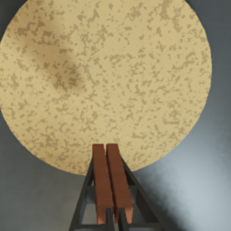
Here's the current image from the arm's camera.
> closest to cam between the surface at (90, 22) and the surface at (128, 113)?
the surface at (90, 22)
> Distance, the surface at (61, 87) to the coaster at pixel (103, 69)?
2.2 centimetres
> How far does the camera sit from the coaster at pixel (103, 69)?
11.9 centimetres
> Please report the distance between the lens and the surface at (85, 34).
11.1 centimetres
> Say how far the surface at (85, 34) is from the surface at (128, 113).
4.3 centimetres
